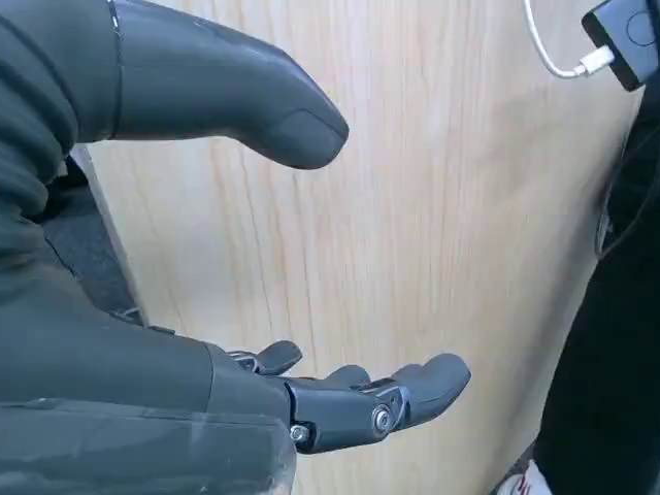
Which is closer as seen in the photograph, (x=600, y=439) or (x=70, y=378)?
(x=70, y=378)

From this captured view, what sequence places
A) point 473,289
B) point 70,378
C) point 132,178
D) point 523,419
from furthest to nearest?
point 523,419 > point 473,289 > point 132,178 > point 70,378

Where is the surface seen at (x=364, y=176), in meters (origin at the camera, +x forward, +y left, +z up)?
(0.266, -0.021, 0.042)

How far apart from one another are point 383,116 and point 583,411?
16.84 inches

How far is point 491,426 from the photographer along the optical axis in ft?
1.928

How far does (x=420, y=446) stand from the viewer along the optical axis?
18.15 inches

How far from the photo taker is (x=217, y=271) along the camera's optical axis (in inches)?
8.73

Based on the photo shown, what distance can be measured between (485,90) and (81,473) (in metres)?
0.324

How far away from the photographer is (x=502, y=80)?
32.5 cm

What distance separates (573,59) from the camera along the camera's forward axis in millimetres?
392

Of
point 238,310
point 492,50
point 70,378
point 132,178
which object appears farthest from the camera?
point 492,50

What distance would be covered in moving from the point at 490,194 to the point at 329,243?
177 mm

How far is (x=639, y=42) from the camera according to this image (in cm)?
25.8

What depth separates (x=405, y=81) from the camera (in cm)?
26.1

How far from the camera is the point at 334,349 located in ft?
1.000

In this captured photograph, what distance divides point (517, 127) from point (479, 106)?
6.5 cm

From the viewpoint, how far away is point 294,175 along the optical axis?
233 mm

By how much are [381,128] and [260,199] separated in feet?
0.289

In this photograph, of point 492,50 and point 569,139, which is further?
point 569,139

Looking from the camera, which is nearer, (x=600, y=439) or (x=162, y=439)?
(x=162, y=439)

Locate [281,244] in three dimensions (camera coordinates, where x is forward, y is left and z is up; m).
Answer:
(0.242, 0.026, 0.001)

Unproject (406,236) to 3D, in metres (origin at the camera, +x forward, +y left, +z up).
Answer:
(0.315, -0.055, 0.008)

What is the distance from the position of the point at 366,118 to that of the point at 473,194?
14.3 centimetres
